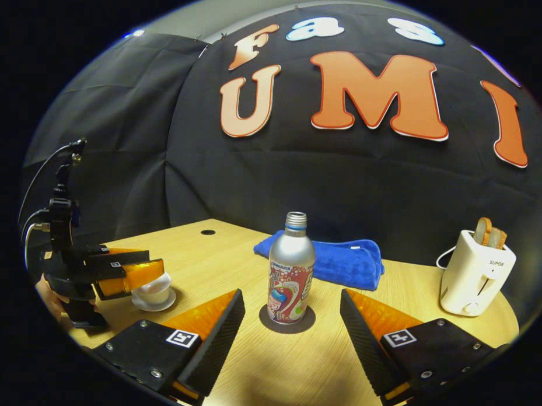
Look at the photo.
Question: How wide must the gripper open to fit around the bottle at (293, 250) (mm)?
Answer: My estimate is 52 mm.

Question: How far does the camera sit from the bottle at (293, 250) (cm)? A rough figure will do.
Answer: Estimated at 21 cm.

